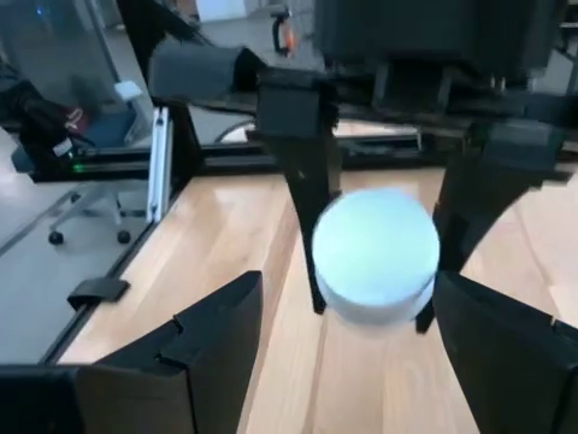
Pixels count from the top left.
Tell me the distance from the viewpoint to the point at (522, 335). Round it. 7 centimeters.
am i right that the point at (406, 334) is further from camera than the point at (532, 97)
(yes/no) Yes.
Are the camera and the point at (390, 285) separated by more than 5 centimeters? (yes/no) Yes.
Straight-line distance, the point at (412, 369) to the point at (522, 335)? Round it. 24 centimeters.
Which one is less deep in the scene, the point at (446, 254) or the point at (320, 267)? The point at (320, 267).
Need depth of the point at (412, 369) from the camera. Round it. 28 centimeters.
